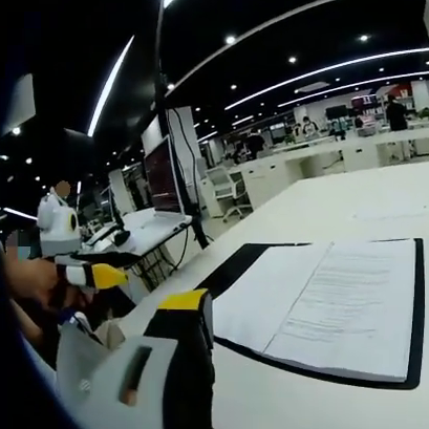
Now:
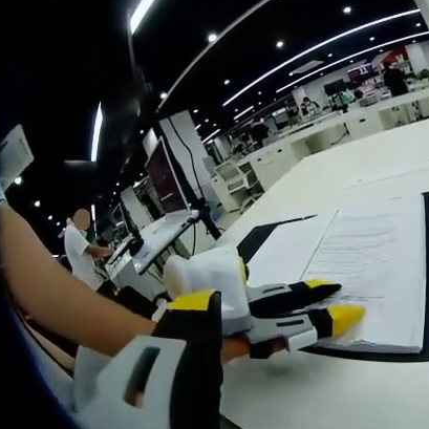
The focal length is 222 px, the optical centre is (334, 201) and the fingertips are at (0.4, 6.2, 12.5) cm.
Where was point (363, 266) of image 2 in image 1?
[355, 301]
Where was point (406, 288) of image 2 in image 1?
[394, 325]
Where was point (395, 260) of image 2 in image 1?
[386, 299]
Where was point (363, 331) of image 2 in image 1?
[353, 359]
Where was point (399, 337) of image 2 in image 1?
[385, 367]
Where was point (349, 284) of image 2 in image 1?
[341, 315]
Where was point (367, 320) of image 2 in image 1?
[357, 350]
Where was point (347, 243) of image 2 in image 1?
[341, 277]
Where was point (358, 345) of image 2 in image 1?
[347, 371]
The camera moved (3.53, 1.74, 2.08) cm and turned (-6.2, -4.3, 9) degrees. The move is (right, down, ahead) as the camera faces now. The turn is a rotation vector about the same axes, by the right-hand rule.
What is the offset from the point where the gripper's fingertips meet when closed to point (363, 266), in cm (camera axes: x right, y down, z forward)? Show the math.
In image 1: (355, 301)
Lens distortion: too large to triangulate
Depth ≈ 29.6 cm
Right of the camera ≈ 4.0 cm
Down from the camera ≈ 9.1 cm
Offset = (right, down, depth) − fingertips = (4.0, 9.1, 29.6) − (0.4, 6.2, 12.5) = (3.6, 2.9, 17.1) cm
Between the fingers? no
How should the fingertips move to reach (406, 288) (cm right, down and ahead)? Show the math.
In image 1: (394, 325)
Lens distortion: too large to triangulate
Depth ≈ 23.1 cm
Right of the camera ≈ 8.2 cm
Down from the camera ≈ 10.0 cm
Offset = (right, down, depth) − fingertips = (8.2, 10.0, 23.1) − (0.4, 6.2, 12.5) = (7.8, 3.8, 10.6) cm
Between the fingers? no
